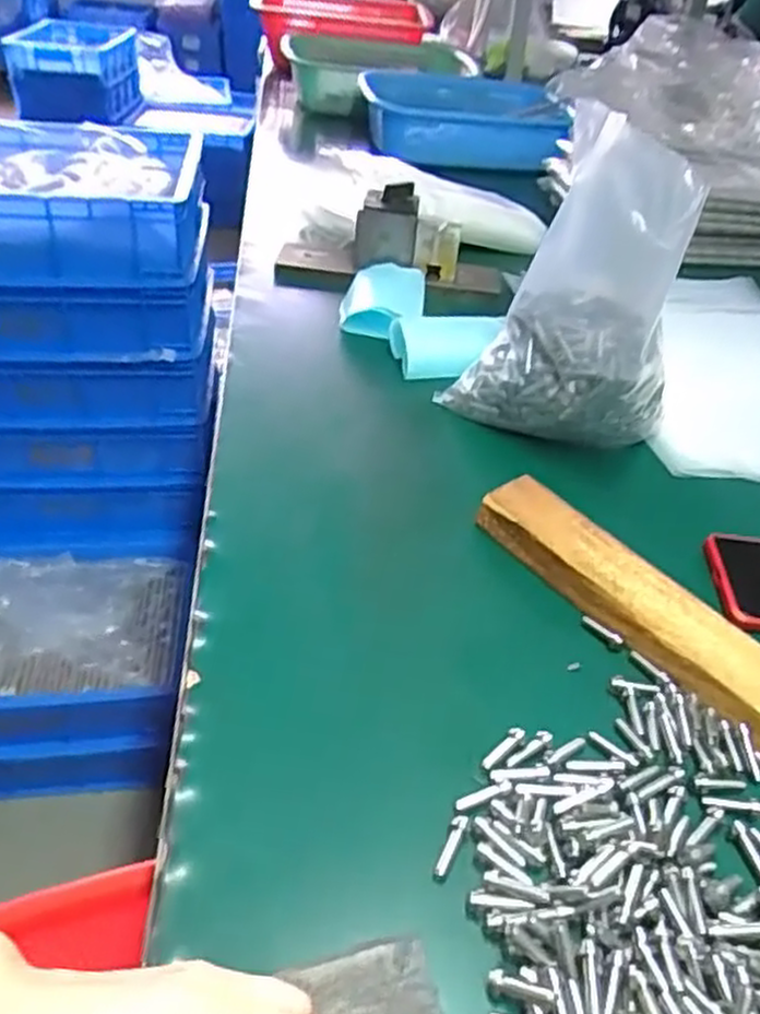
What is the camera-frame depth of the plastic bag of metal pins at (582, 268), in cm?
54.4
